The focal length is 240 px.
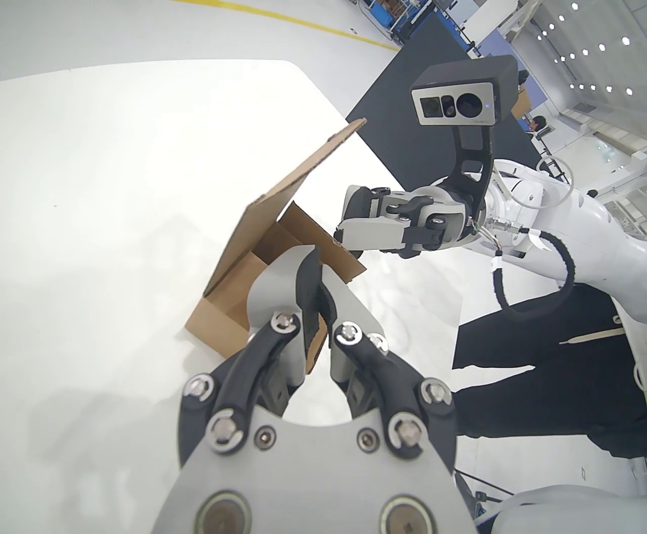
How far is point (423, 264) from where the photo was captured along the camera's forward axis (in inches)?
17.89

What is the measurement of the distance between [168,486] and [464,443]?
184.3 centimetres

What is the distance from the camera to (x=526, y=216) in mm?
252

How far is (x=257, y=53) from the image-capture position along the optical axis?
1.708m

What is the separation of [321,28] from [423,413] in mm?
4016

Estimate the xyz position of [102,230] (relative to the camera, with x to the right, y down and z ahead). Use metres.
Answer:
(-0.175, -0.033, 0.190)

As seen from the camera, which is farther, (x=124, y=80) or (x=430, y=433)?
(x=124, y=80)

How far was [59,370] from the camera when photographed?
0.476ft

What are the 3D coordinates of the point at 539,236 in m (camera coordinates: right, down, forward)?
(0.203, -0.031, 0.208)

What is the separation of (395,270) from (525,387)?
1.863ft

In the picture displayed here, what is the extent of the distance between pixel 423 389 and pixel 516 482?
249.2 cm

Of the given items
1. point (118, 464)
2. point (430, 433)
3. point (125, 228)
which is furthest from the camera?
point (125, 228)

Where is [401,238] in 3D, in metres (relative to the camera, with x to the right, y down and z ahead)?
(0.062, -0.023, 0.175)

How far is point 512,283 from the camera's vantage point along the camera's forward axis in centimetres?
289.9

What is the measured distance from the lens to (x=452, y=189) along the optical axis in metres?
0.235

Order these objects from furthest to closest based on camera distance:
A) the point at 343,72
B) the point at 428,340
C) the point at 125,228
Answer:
the point at 343,72 → the point at 428,340 → the point at 125,228

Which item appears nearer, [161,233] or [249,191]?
[161,233]

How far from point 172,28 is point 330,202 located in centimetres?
185.5

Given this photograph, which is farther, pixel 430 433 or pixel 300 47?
pixel 300 47

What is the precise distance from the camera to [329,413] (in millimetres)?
237

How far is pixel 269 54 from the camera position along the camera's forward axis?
1.801m

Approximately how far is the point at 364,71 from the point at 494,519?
12.852 ft

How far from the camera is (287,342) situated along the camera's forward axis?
84 mm
